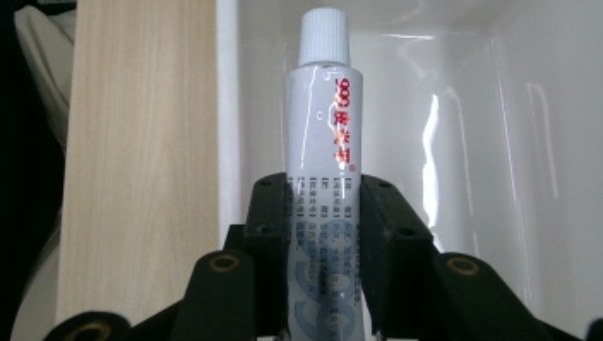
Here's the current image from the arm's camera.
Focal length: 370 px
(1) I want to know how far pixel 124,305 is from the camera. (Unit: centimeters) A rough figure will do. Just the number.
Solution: 23
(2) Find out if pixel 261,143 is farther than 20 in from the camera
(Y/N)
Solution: N
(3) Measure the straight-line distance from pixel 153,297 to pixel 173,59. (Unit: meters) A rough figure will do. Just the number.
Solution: 0.16
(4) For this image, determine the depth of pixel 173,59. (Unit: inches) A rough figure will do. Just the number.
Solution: 10
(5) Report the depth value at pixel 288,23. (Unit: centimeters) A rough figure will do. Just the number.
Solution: 25
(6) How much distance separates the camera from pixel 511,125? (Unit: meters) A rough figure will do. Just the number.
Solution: 0.26
